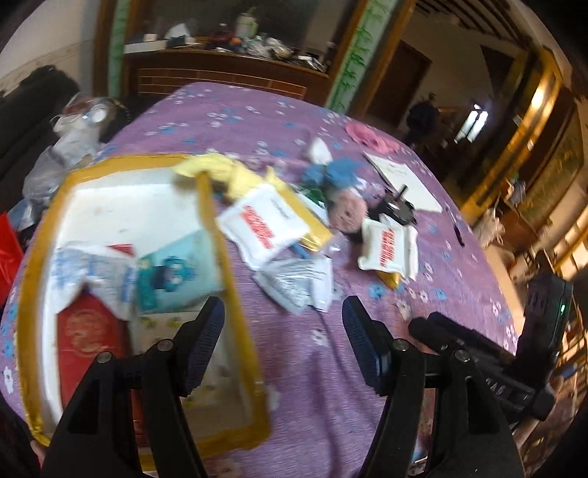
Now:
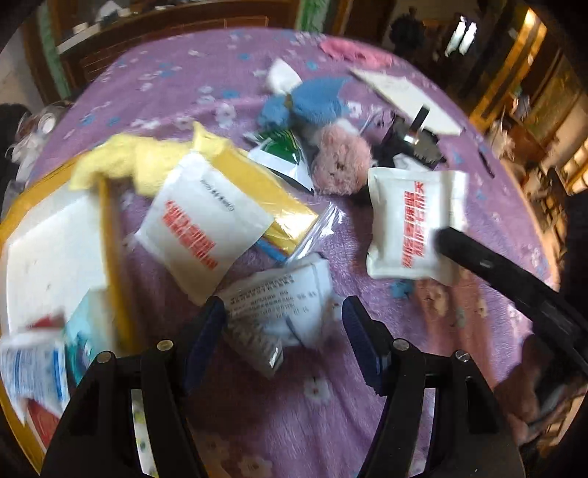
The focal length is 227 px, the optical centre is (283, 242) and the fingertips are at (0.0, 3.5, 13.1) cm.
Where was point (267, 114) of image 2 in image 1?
[310, 175]
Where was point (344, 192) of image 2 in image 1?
[347, 230]
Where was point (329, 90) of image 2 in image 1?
[349, 168]
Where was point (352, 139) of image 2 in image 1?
[358, 200]
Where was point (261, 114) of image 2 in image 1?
[304, 174]
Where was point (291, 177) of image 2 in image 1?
[318, 215]
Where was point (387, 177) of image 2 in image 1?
[374, 225]
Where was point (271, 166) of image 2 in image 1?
[307, 205]
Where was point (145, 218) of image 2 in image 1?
[225, 211]
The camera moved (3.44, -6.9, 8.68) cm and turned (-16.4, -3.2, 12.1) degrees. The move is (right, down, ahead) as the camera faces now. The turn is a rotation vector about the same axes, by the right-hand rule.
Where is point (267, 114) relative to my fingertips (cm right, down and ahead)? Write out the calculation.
Same point in image 1: (310, 175)
Lens distortion: too large to triangulate
Depth ≈ 15.9 cm
Right of the camera ≈ -1.2 cm
Down from the camera ≈ -10.1 cm
From the fingertips = (right, down, depth) − fingertips = (-1.2, -10.1, 15.9) − (0.0, 3.5, 13.1) = (-1.2, -13.6, 2.8) cm
Between the fingers? no
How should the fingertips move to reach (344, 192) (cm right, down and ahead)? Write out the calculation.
Same point in image 1: (347, 230)
Lens distortion: small
Without the rotation = (347, 230) rotated by (16.4, 3.2, -12.1) degrees = (354, 145)
Parallax in y = 145 − 192 = -47 px
Pixels from centre = 145 − 242 = -97 px
Depth = (focal length × move down − pixels from centre × move ahead) / parallax = (227 × (-6.9) − (-97) × 8.68) / (-47) = (-1566.3 − (-841.96)) / (-47) = -724.34 / (-47) = 15.4 cm
Right of the camera ≈ 4.3 cm
Down from the camera ≈ -3.5 cm
From the fingertips = (right, down, depth) − fingertips = (4.3, -3.5, 15.4) − (0.0, 3.5, 13.1) = (4.3, -7.0, 2.3) cm
Between the fingers? no
